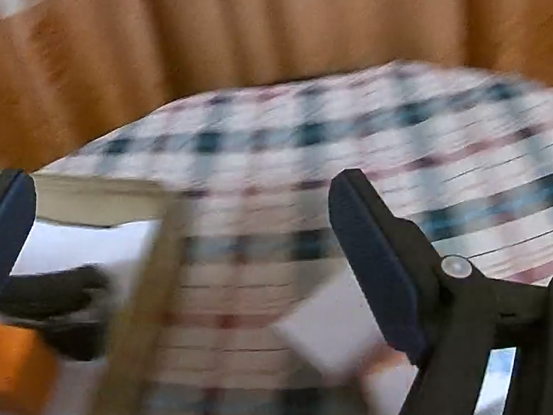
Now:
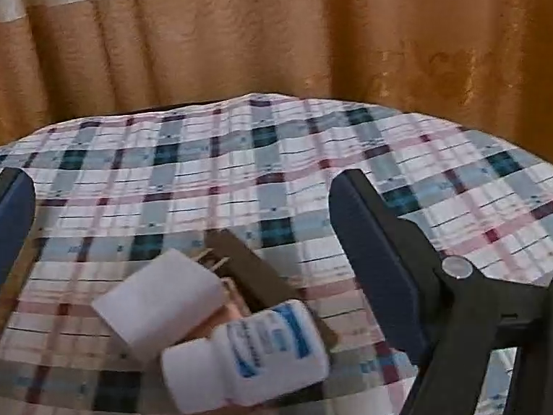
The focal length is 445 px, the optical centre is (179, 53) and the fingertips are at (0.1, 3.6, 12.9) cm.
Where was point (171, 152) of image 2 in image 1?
[315, 133]
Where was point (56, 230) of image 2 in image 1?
[202, 226]
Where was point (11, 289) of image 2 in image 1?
[155, 299]
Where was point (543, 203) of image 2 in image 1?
out of view
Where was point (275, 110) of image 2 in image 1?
[418, 82]
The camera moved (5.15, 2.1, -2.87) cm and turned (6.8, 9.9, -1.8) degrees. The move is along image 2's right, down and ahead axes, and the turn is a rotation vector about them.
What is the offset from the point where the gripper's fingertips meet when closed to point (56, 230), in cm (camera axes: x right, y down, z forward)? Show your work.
Same point in image 1: (202, 226)
Lens distortion: too large to triangulate
Depth by eye ≈ 29.0 cm
Right of the camera ≈ -8.7 cm
Down from the camera ≈ 12.5 cm
From the fingertips = (right, down, depth) - fingertips = (-8.7, 12.5, 29.0) - (0.1, 3.6, 12.9) = (-8.8, 8.9, 16.1) cm
Would the fingertips close on that exact spot? no
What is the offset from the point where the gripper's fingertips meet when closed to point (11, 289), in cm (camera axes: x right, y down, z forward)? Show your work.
Same point in image 1: (155, 299)
Lens distortion: too large to triangulate
Depth by eye ≈ 22.9 cm
Right of the camera ≈ -10.2 cm
Down from the camera ≈ 14.3 cm
From the fingertips = (right, down, depth) - fingertips = (-10.2, 14.3, 22.9) - (0.1, 3.6, 12.9) = (-10.3, 10.7, 10.0) cm
Would the fingertips close on that exact spot? no
